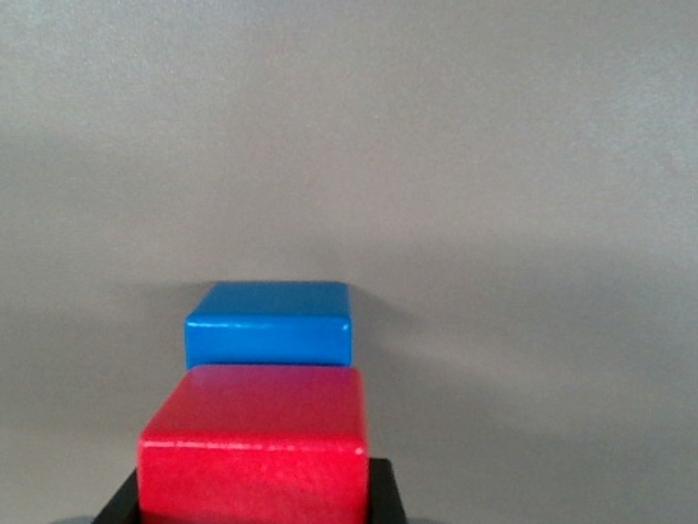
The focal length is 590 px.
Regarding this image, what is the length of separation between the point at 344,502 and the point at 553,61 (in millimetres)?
162

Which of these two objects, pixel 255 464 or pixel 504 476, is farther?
pixel 504 476

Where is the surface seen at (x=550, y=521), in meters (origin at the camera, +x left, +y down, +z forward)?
(-0.081, 0.105, 0.240)

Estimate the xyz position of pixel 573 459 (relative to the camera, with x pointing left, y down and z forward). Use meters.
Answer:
(-0.088, 0.078, 0.235)

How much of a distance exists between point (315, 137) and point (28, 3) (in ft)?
0.360

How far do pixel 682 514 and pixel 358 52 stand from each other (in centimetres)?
22.1

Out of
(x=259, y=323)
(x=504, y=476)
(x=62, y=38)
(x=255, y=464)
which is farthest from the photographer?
(x=504, y=476)

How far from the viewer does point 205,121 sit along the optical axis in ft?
0.676

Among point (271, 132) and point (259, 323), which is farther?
point (271, 132)

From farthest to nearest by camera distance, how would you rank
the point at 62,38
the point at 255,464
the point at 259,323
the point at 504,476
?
the point at 504,476 > the point at 62,38 > the point at 259,323 > the point at 255,464

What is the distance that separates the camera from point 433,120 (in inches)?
8.23

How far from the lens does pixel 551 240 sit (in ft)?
0.717

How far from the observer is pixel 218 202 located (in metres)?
0.211

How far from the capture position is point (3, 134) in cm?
20.4

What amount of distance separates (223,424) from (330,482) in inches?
1.06

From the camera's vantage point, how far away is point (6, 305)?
21.5cm

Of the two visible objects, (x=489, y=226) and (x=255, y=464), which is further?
(x=489, y=226)

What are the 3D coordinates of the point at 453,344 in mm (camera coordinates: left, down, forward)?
(-39, 31, 225)

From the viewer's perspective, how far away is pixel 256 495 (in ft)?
0.405

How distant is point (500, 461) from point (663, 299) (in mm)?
87

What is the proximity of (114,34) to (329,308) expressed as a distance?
0.397 feet

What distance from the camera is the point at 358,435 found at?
12.9 centimetres

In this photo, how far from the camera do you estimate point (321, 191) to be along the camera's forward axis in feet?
0.696
